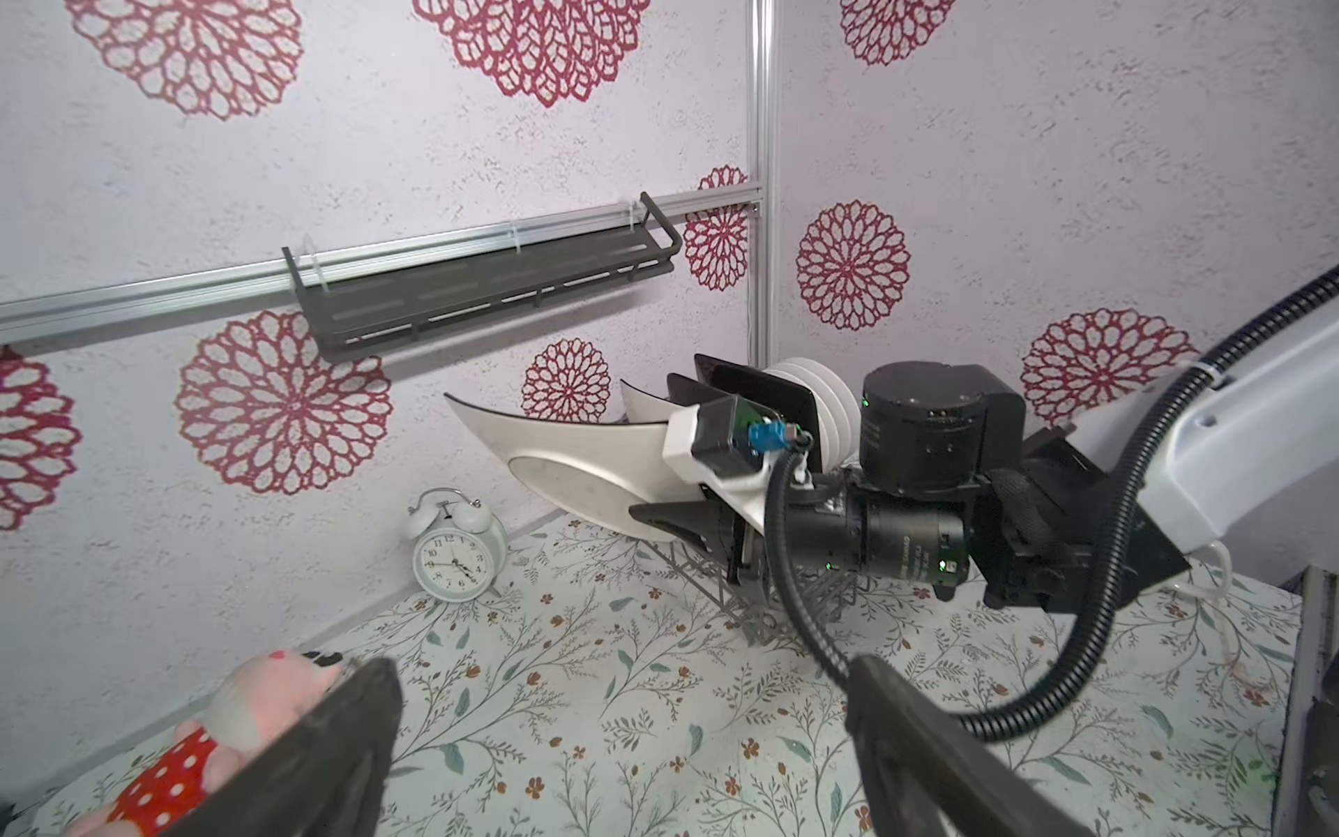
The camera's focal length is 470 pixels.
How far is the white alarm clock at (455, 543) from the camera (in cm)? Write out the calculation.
True size ≈ 11.5 cm
Endpoints: (413, 552), (505, 533)
Apparent size = √((505 − 413)² + (552 − 533)²) = 94 px
Distance from the camera = focal length × true size / apparent size = 470 × 11.5 / 94 = 57.5 cm
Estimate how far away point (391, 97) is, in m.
0.531
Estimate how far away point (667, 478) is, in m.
0.315
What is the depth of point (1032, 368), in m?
0.669
